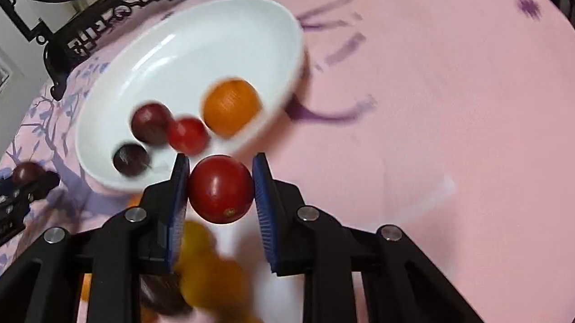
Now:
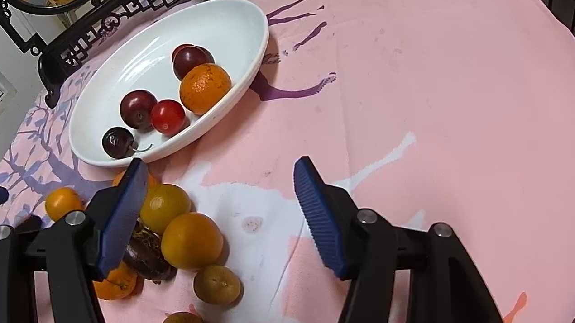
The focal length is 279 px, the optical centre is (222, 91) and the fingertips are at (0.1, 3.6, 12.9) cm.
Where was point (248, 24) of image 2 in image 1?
[276, 31]
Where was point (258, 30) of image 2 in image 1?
[288, 39]
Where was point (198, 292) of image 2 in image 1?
out of view
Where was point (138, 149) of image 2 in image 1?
[151, 166]
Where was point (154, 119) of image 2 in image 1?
[171, 137]
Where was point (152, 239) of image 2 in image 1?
[171, 278]
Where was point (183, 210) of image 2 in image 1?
[206, 247]
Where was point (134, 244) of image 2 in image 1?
[150, 283]
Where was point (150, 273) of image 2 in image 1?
[165, 312]
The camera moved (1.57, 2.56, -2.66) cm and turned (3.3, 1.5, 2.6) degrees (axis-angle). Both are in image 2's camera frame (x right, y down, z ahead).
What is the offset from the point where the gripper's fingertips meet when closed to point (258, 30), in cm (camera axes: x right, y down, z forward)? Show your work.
In image 1: (288, 39)
Lens distortion: small
Without the rotation = (288, 39) rotated by (-3.3, -1.5, -2.6) degrees = (278, 53)
Disparity in y = 53 - 30 = 23 px
Pixels from centre = 53 - 91 = -38 px
Depth = (focal length × move down - pixels from centre × move ahead) / disparity = (279 × 2.56 - (-38) × (-2.66)) / 23 = (714.24 - 101.08) / 23 = 613.16 / 23 = 26.7 cm
Right of the camera ≈ 3.5 cm
Down from the camera ≈ -6.0 cm
From the fingertips = (right, down, depth) - fingertips = (3.5, -6.0, 26.7) - (0.1, 3.6, 12.9) = (3.4, -9.6, 13.8) cm
Between the fingers? no
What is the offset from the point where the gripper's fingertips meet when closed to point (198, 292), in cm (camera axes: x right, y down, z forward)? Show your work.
In image 1: out of view, so can't triangulate
Depth by eye ≈ 12.5 cm
Right of the camera ≈ -1.3 cm
Down from the camera ≈ 11.2 cm
From the fingertips = (right, down, depth) - fingertips = (-1.3, 11.2, 12.5) - (0.1, 3.6, 12.9) = (-1.4, 7.6, -0.4) cm
Between the fingers? no
